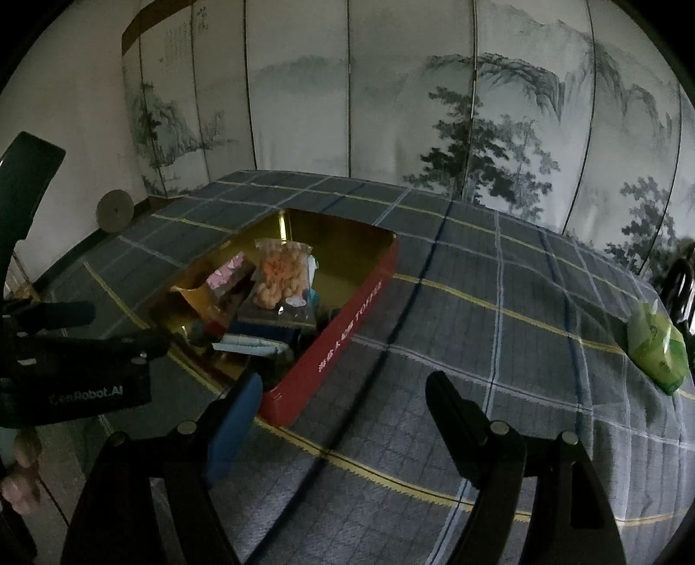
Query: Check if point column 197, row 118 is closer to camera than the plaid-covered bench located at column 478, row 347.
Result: No.
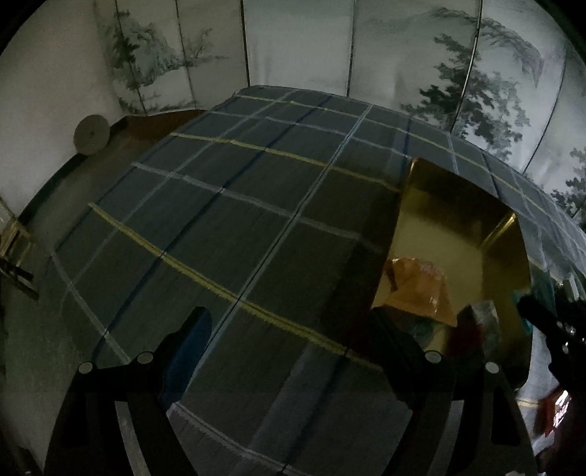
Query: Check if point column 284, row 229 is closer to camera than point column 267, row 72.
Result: Yes.
